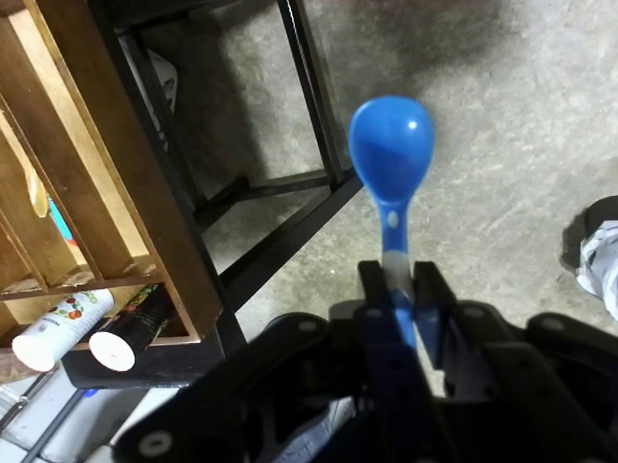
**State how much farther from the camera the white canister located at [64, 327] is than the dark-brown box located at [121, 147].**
roughly 66 mm

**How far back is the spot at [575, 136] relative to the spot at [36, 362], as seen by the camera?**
roughly 492 mm

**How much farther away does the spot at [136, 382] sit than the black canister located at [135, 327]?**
roughly 123 mm

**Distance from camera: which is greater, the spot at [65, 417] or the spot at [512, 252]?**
the spot at [65, 417]

